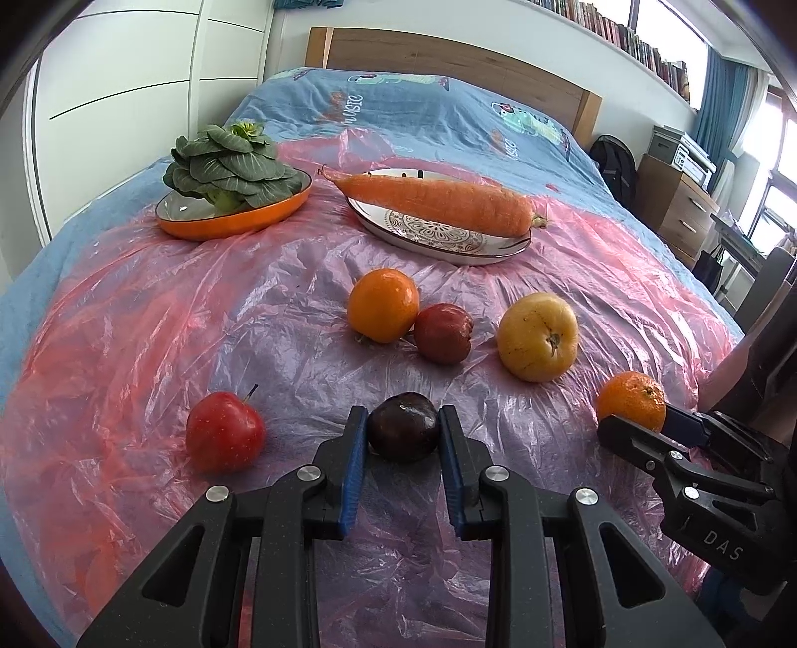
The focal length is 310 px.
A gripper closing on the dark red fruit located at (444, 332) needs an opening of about 3.0 centimetres.
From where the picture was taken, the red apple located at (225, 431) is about 9.3 centimetres away.
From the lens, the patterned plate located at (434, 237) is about 25.8 centimetres away.
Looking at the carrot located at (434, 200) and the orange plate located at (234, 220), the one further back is the carrot.
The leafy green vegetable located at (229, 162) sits 20.8 centimetres from the camera.
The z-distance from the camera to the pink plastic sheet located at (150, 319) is 12.3 centimetres.
